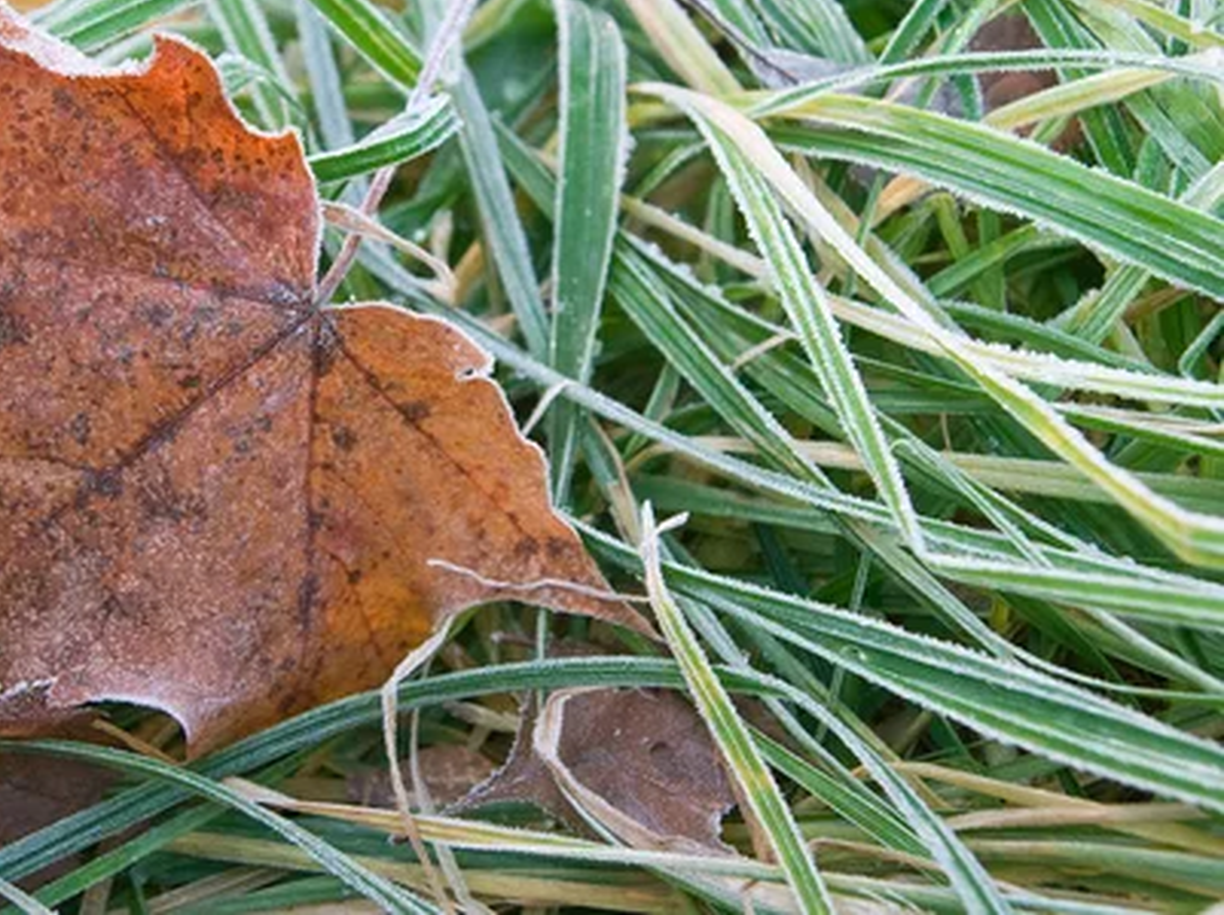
Camera-to-blade of grass with white frost seen at (584, 199) range?
=> About 10.0 inches.
how wide the blade of grass with white frost seen at (584, 199) is?
=> About 0.2 inches.
How far from the brown leaf fragment seen at (126, 398) is the blade of grass with white frost seen at (584, 199)?
=> About 2.2 inches.
At what distance from the camera does the brown leaf fragment seen at (126, 398) appear?
=> About 8.7 inches.
